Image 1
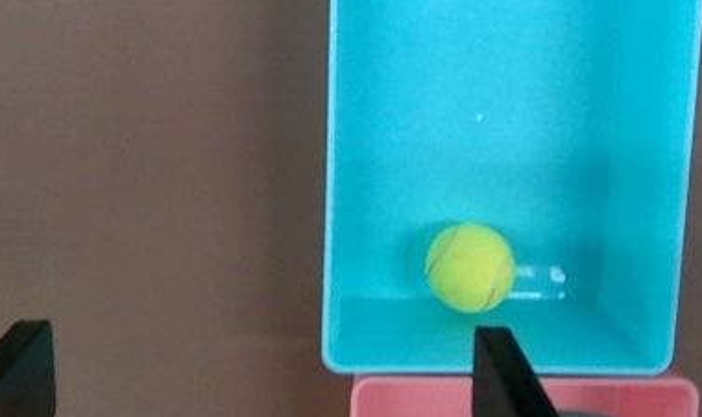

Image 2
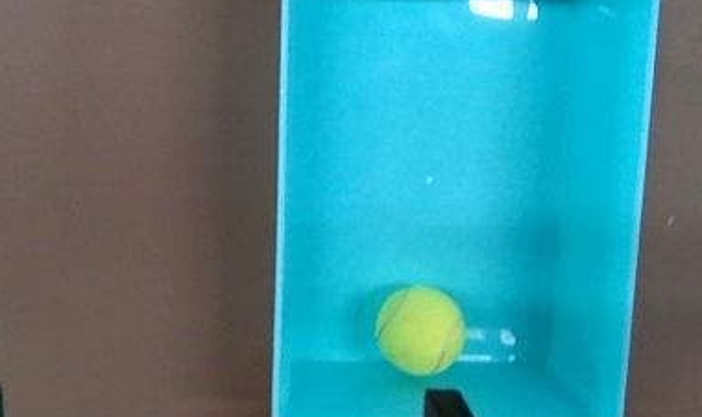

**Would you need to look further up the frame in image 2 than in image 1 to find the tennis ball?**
No

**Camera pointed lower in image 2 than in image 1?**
No

